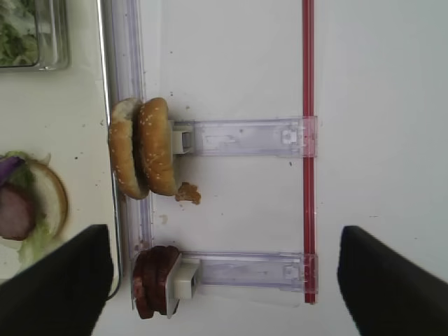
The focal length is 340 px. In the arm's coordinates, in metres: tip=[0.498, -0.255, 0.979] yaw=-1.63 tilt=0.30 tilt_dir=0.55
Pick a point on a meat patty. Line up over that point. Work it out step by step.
Meat patty: at (17, 211)
Spot straight below the gripper: (263, 162)
Offset right in the image ≈ -0.229 m
Offset up in the image ≈ -0.048 m
Image right, in the arm's axes = (cos(yaw), sin(yaw)) = (cos(-1.63), sin(-1.63)) = (-0.059, -0.998)
Image up, in the arm's axes = (-sin(yaw), cos(yaw)) = (0.998, -0.059)
Move = offset right × image right + offset up × image up = -0.229 × (-0.059, -0.998) + (-0.048) × (0.998, -0.059) = (-0.034, 0.231) m
New position = tip + move = (0.498, -0.255) + (-0.034, 0.231) = (0.464, -0.024) m
Distance to move = √((-0.034)² + 0.231²) = 0.233 m
Lined up already (within 0.02 m)? 0.233 ≥ 0.02, so no
